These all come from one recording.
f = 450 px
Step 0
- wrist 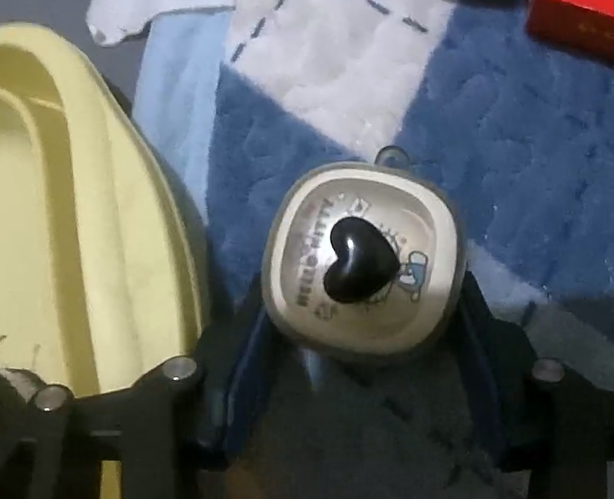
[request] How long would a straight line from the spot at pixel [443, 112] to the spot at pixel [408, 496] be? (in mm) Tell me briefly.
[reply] Roughly 112 millimeters in a straight line.
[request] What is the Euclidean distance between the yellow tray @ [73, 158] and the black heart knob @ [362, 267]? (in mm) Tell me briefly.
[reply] About 85 millimeters apart.
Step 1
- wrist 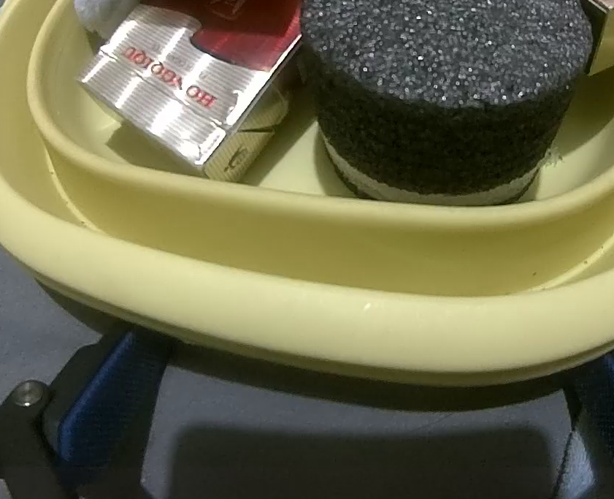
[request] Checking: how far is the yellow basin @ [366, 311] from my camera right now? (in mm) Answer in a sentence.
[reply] I'd say 72 millimeters.
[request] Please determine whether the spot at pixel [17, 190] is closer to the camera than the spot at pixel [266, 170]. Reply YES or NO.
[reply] YES.
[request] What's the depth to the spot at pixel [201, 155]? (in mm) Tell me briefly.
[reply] About 104 millimeters.
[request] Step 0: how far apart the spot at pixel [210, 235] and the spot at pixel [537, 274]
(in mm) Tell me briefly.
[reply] Just about 94 millimeters.
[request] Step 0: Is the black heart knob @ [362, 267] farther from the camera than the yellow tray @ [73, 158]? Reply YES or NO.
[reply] NO.
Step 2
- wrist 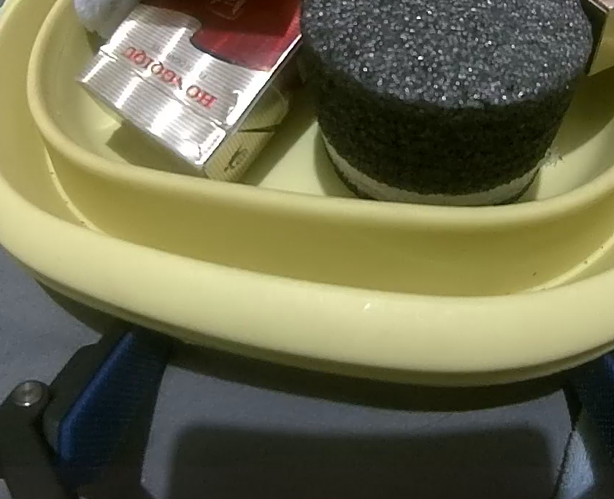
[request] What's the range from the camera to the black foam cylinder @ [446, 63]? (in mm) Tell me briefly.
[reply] Estimated at 71 millimeters.
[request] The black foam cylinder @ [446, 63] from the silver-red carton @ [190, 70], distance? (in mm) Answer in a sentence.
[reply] That's roughly 69 millimeters.
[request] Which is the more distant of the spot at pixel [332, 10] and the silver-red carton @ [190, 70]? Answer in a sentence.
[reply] The silver-red carton @ [190, 70] is further.
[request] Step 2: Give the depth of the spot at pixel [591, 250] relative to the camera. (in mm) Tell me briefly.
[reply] Somewhere near 91 millimeters.
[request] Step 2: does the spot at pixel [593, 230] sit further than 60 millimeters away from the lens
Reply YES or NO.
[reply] YES.
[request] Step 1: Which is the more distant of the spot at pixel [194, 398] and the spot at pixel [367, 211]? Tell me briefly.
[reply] The spot at pixel [194, 398].
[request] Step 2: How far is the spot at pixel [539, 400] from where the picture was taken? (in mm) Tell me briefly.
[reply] 98 millimeters.
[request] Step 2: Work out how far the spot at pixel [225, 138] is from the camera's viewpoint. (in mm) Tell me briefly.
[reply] 105 millimeters.
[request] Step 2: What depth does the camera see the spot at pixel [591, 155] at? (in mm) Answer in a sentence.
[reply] The camera is 109 millimeters from the spot at pixel [591, 155].
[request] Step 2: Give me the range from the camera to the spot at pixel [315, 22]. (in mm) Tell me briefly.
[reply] Estimated at 77 millimeters.
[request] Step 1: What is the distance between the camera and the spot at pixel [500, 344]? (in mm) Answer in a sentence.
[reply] The depth is 68 millimeters.
